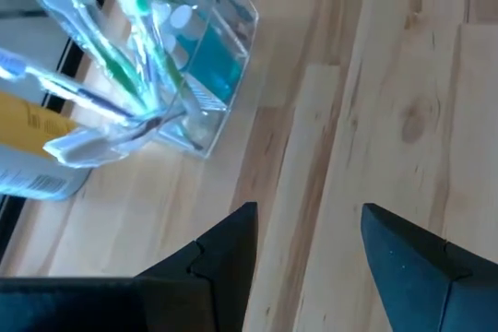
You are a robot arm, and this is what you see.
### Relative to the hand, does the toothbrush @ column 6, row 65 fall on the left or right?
That's left.

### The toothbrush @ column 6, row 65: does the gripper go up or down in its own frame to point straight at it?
It's up in the gripper's frame.

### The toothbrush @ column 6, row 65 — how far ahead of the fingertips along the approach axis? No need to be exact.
That'd be 12 cm.

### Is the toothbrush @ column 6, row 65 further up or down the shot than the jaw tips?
The toothbrush @ column 6, row 65 is further up in the shot.

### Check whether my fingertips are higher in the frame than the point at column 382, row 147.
No.

